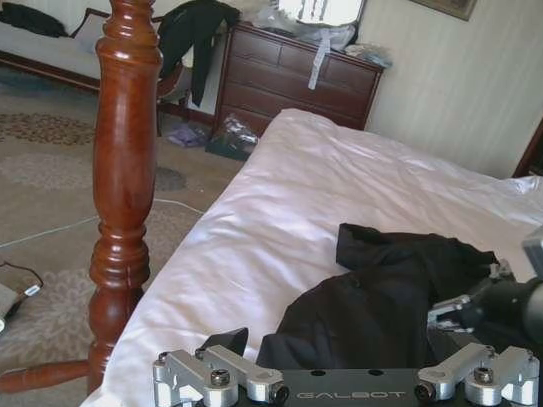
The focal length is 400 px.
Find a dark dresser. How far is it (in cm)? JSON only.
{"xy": [266, 74], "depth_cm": 290.8}
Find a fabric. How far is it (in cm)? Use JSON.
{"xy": [261, 247], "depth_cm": 57.9}
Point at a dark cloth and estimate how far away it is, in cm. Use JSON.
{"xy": [192, 24], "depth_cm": 246.4}
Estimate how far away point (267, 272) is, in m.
0.525
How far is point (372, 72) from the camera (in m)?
2.889
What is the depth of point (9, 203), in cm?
158.8
